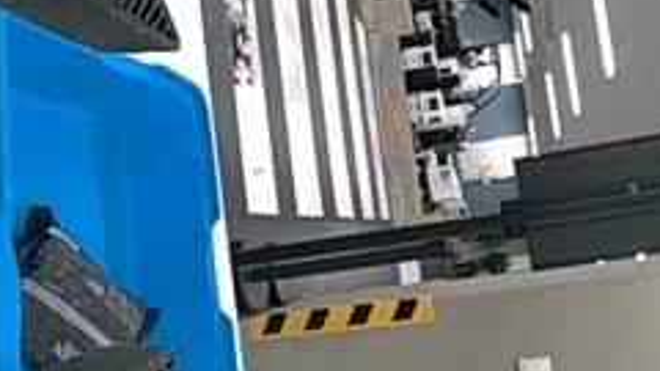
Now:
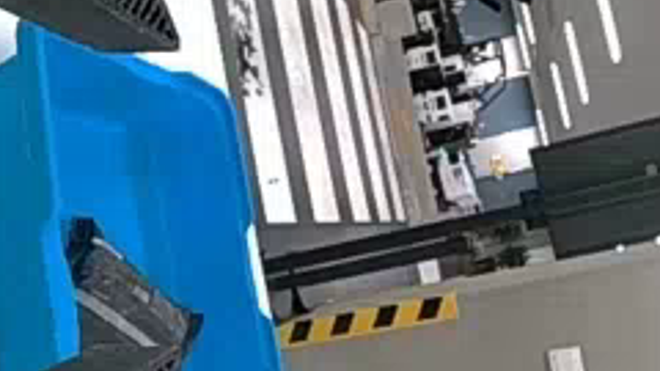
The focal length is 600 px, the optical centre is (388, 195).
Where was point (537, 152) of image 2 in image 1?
[521, 163]
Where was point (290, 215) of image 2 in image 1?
[272, 207]
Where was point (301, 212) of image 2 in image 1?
[283, 205]
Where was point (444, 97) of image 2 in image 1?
[437, 99]
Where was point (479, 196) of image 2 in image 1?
[465, 200]
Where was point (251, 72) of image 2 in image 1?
[243, 61]
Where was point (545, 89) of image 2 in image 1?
[538, 98]
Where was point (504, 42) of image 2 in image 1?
[501, 48]
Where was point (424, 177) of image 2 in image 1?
[412, 177]
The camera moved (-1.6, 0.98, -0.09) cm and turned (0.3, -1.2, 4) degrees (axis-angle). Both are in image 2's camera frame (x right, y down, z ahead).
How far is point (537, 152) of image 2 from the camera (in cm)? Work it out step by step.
Same point in image 1: (521, 163)
Lens distortion: small
Without the rotation = (521, 163) rotated by (-0.3, 1.2, -4) degrees = (532, 156)
Shift in x = 532 - 537 = -5 px, too small to triangulate
Depth by eye ≈ 177.8 cm
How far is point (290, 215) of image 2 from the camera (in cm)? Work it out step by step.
Same point in image 1: (272, 207)
Lens distortion: small
Without the rotation = (272, 207) rotated by (-0.3, 1.2, -4) degrees = (286, 218)
Shift in x = 286 - 290 = -4 px, too small to triangulate
Depth by eye ≈ 303.2 cm
